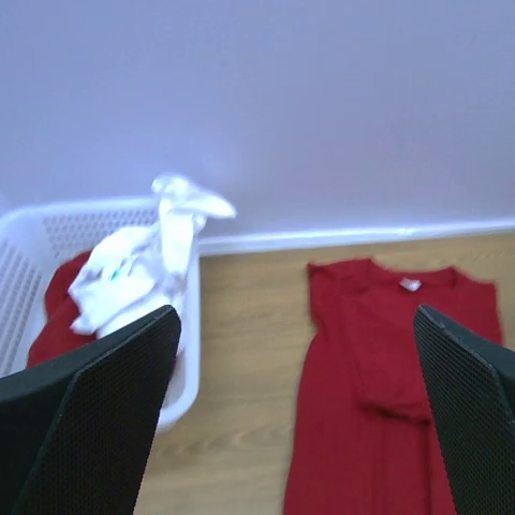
side-to-side offset of the cloth near (367, 458) from fingertips Answer: 6.9 cm to the right
At what distance from the camera does the cloth near (367, 458) appear? Answer: 47.3 cm
